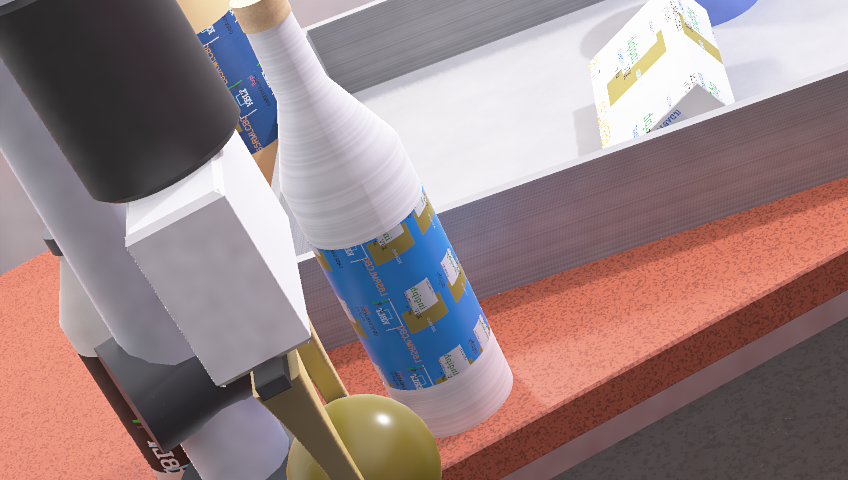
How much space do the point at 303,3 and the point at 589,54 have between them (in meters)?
0.357

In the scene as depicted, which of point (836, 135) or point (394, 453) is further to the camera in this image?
point (836, 135)

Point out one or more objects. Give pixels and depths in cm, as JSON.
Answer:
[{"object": "bottle", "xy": [376, 235], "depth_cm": 97.6}]

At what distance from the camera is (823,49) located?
1250 millimetres

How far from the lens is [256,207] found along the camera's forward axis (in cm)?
56.4

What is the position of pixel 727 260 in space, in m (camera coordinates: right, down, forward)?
(0.195, 0.013, 1.086)

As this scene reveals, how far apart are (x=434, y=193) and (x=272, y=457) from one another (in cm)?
34.0

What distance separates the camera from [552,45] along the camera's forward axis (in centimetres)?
143.7

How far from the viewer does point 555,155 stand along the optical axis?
1280mm

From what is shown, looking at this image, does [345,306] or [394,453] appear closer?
[394,453]

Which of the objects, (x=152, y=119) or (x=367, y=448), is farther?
(x=367, y=448)

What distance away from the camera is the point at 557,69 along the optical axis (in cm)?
139.6

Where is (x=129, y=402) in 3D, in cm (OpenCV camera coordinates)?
(-17.5, 9.7, 100.8)

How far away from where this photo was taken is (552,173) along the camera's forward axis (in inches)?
43.73

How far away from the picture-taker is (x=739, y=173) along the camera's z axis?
1.109 metres

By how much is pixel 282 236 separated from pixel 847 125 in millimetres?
600

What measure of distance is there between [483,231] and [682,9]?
241 mm

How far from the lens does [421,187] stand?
100.2cm
